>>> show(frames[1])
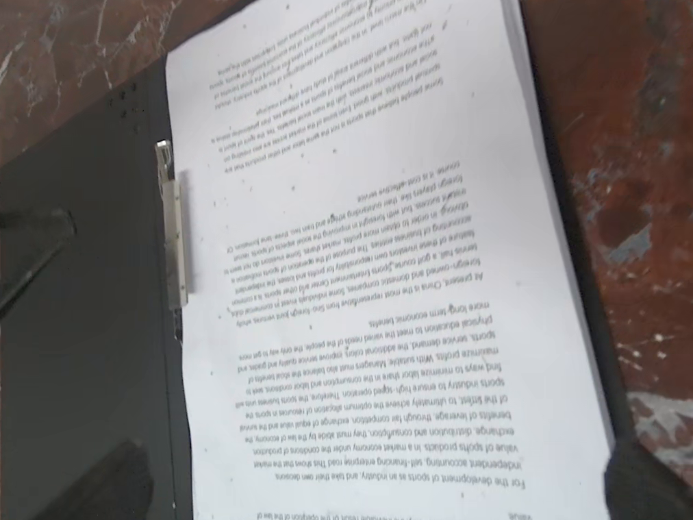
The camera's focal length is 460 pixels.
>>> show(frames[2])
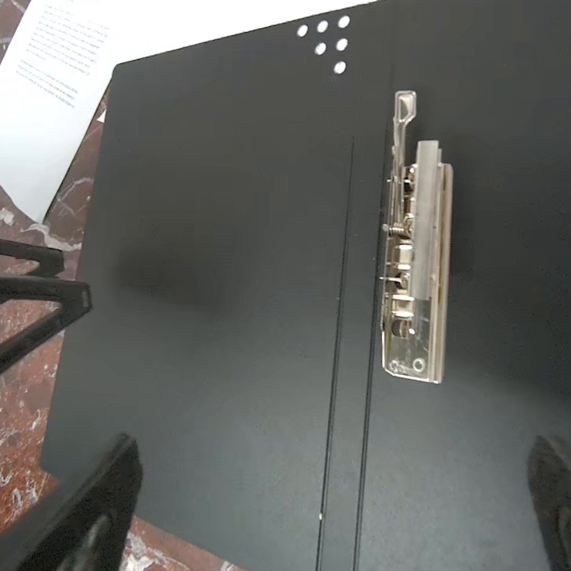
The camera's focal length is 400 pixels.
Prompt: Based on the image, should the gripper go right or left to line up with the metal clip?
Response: Right.

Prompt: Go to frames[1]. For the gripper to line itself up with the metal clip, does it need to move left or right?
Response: Left.

